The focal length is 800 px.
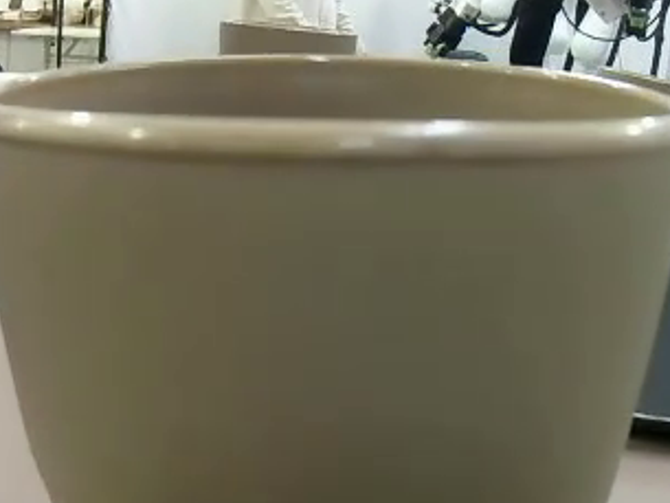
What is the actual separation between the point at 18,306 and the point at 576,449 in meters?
0.05

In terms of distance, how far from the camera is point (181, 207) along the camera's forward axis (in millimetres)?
53

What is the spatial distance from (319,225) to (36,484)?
262 mm

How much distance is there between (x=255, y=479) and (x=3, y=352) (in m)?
0.35

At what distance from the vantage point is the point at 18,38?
3758 mm

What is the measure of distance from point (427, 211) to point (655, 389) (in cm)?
39.8

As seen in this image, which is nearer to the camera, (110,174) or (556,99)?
(110,174)

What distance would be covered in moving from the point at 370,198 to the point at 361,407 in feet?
0.05

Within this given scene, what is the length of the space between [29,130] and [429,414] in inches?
1.46

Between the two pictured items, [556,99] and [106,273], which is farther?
[556,99]

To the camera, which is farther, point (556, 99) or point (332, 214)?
point (556, 99)

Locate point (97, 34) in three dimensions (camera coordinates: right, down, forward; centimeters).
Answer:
(-109.8, -102.8, 352.5)

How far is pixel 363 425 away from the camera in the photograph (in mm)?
59

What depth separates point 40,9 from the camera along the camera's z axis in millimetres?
4237

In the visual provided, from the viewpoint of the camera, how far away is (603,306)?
0.06m

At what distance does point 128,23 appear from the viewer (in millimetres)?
2860

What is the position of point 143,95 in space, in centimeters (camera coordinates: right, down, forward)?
(-2.5, -2.1, 10.1)

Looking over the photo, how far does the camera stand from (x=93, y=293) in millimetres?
58

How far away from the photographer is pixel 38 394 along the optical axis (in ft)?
0.23

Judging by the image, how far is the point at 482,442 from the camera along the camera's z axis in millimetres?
62

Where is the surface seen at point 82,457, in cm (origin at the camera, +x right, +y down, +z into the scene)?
(-2.3, 1.8, 6.7)
